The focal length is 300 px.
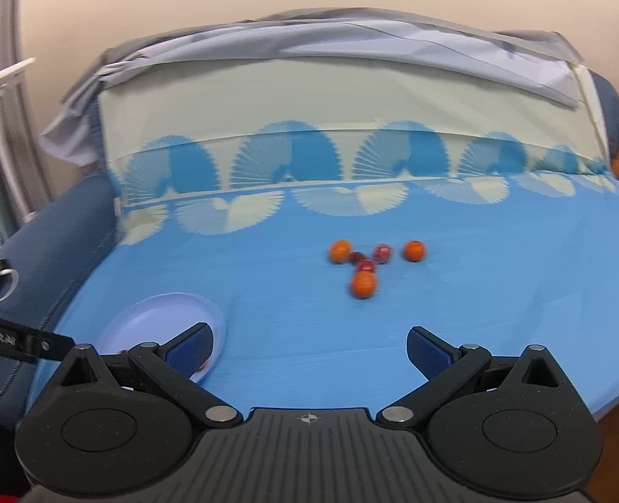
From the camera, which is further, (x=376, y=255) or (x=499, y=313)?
(x=376, y=255)

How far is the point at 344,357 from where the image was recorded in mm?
343

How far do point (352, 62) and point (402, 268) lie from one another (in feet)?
1.689

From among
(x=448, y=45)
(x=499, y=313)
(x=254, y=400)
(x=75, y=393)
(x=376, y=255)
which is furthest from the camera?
(x=448, y=45)

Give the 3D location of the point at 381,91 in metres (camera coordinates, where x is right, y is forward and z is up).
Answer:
(0.178, 0.656, 0.399)

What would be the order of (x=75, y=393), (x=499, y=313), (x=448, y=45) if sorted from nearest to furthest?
(x=75, y=393) → (x=499, y=313) → (x=448, y=45)

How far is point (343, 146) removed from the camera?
70.9cm

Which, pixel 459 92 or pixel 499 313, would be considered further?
pixel 459 92

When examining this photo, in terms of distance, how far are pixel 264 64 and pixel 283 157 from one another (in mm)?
245

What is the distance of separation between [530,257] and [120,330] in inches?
27.96

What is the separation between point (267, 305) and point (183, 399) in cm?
38.0

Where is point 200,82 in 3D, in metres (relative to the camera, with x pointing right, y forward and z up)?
(-0.268, 0.617, 0.418)

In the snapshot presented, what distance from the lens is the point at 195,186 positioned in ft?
2.346

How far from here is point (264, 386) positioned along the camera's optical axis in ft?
1.041

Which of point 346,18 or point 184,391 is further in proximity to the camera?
point 346,18

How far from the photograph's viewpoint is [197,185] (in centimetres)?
71.6

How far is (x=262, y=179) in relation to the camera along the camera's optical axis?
72.9cm

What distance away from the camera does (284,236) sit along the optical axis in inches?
23.24

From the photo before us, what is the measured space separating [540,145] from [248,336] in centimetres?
98.3

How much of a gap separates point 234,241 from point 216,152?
256 millimetres

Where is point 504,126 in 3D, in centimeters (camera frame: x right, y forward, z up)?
(57.0, 68.4, 36.9)

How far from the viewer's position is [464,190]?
672mm

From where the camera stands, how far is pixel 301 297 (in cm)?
44.2
